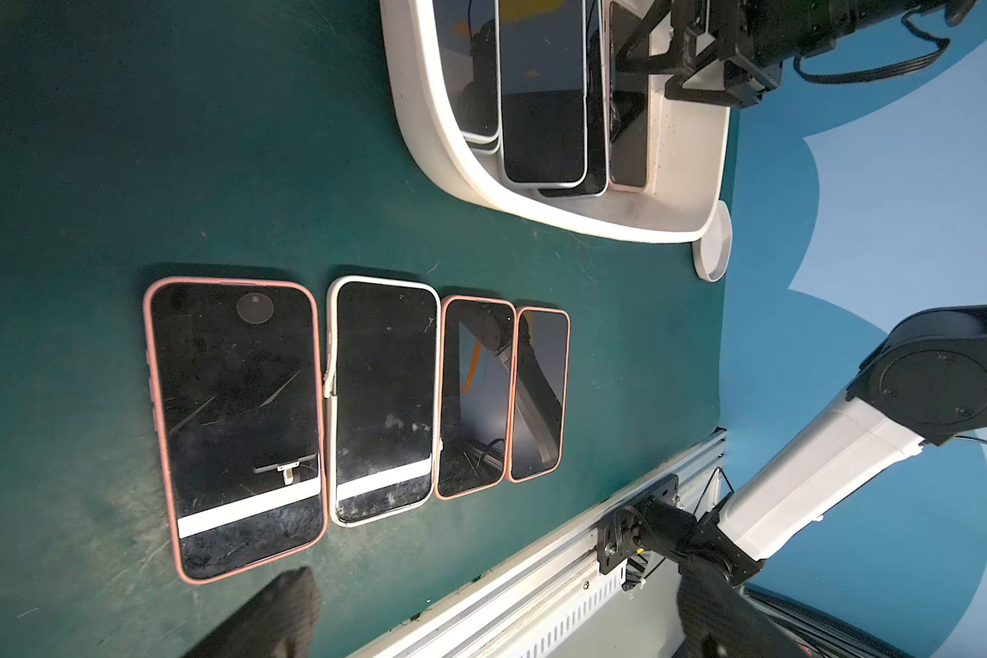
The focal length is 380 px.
(1) How far to the side of the end effector does the pink-cased phone near (173, 279) lie?
Solution: Close to 155 millimeters to the left.
(2) How far in front of the tool tip does the pink-cased phone near (173, 279) sit along the tool axis, ignoring sideways offset?
Solution: Around 113 millimeters forward.
(3) For pointing straight at the pink-cased phone near (173, 279), is the needed shift up or down in the camera frame?
Solution: Nudge it up.
